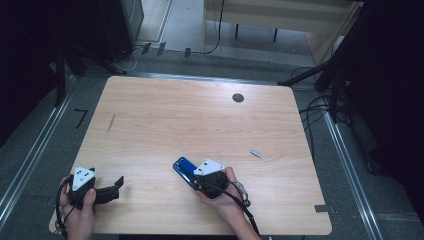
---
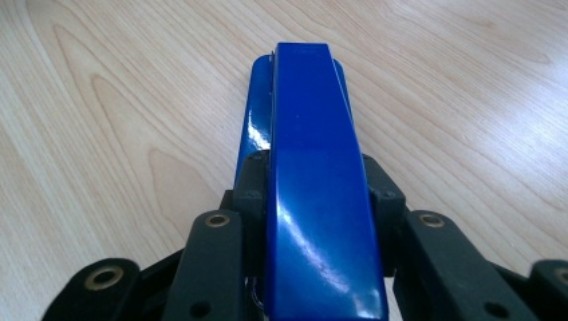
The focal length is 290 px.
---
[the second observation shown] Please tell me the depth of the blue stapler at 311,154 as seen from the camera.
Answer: I'd estimate 0.081 metres.
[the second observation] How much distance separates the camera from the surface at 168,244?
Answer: Depth: 0.119 metres.
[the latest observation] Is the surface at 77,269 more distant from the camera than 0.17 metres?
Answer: no
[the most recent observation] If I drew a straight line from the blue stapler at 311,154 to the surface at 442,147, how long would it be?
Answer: Approximately 0.100 metres.
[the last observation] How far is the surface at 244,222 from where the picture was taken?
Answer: Depth: 0.076 metres.
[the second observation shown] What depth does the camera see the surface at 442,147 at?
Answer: 0.149 metres, roughly.
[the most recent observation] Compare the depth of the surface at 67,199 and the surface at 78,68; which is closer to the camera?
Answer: That's the surface at 67,199.
